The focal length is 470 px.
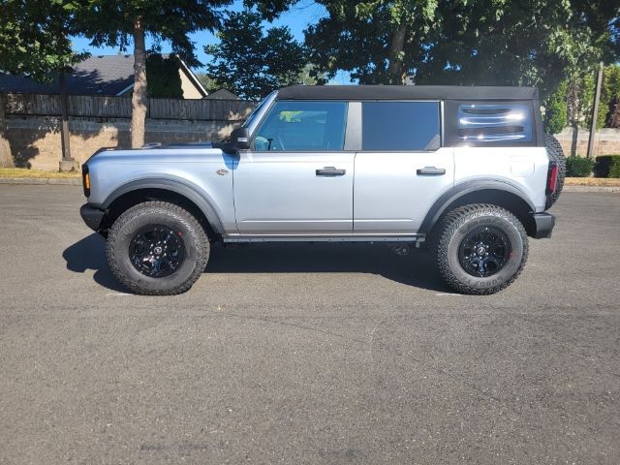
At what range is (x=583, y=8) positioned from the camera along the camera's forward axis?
1304 cm

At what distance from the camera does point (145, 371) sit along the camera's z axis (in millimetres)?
3025

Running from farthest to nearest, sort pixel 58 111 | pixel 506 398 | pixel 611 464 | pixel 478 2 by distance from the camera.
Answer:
pixel 58 111, pixel 478 2, pixel 506 398, pixel 611 464

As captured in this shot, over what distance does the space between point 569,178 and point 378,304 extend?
14304mm

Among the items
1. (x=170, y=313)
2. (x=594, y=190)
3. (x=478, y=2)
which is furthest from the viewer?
(x=594, y=190)

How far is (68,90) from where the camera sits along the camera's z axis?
22312 millimetres

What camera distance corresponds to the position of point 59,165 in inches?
635

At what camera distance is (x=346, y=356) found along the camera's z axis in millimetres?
3283

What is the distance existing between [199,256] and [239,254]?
1701 millimetres

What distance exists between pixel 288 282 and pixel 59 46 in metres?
13.9

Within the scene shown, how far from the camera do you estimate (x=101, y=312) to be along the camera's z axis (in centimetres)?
401

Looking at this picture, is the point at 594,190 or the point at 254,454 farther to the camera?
the point at 594,190

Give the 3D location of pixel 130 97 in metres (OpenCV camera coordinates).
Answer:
(-6.57, -4.94, 17.09)

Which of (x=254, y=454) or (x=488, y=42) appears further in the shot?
(x=488, y=42)

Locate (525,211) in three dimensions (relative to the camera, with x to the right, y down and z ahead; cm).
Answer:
(216, -21, 468)

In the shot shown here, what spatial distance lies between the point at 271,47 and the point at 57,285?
4086 cm

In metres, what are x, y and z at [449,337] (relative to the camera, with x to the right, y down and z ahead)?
(1.08, 0.81, 3.62)

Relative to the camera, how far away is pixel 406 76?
16188 millimetres

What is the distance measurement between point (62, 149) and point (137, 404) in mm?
16696

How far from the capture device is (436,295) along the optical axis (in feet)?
15.1

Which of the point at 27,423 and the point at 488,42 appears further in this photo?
the point at 488,42

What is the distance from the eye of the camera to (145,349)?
131 inches

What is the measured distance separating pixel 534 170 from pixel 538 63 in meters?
11.4
